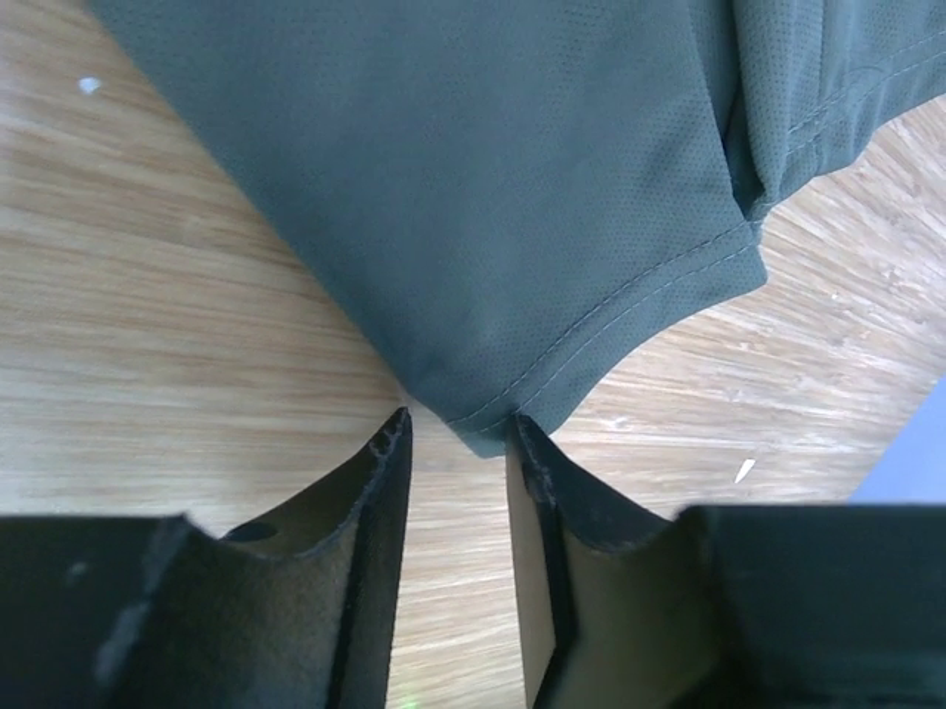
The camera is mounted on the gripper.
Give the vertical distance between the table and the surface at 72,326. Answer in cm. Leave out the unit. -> 0.0
